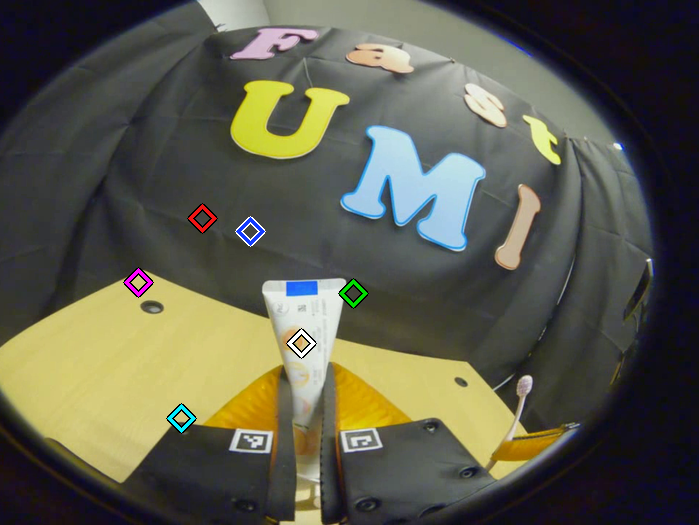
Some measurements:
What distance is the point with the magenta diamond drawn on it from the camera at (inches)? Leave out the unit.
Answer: 17.8
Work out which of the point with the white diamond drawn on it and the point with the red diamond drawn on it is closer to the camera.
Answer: point with the white diamond drawn on it
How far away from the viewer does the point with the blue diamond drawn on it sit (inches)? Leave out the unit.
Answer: 22.0
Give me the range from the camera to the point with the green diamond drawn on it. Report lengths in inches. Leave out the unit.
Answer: 24.5
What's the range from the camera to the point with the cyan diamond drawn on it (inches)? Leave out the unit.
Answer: 7.3
